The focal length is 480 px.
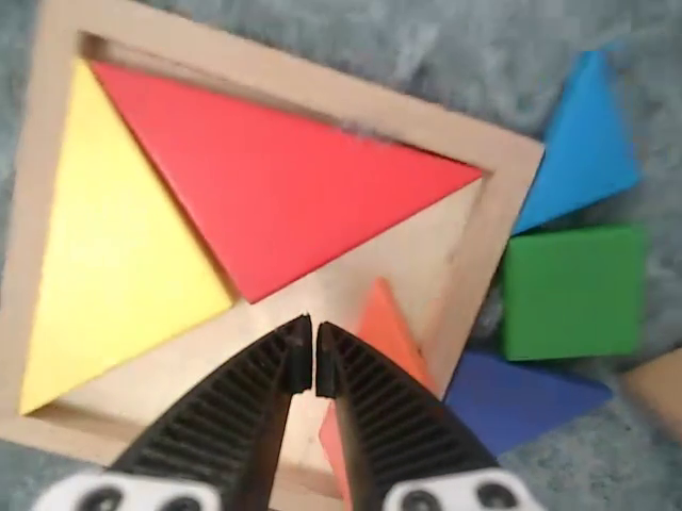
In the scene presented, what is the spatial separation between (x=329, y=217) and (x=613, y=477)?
0.411 feet

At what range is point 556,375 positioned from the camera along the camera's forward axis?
0.141 meters

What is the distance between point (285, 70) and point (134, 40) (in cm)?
3.5

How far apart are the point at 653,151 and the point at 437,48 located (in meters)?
0.065

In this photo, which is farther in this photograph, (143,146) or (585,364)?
(585,364)

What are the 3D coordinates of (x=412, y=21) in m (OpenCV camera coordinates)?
(0.019, -0.057, 0.122)

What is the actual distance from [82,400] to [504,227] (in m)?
0.130

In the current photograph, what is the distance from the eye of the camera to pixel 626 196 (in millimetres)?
133

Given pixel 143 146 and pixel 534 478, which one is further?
pixel 534 478

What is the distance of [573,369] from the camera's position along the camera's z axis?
14.6 centimetres

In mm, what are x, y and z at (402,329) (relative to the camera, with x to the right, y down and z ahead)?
(18, 22, 132)

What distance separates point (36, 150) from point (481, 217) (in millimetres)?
111

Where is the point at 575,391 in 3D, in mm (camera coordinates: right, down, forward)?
(69, 41, 140)

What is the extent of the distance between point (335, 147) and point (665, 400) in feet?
0.397

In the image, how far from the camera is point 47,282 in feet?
0.411

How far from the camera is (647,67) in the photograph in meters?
0.124

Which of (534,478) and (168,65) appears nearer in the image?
(168,65)

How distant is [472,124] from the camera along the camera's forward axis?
0.394ft

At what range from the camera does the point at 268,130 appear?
0.117 meters

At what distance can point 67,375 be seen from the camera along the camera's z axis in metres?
0.131

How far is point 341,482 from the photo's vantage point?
0.145 m
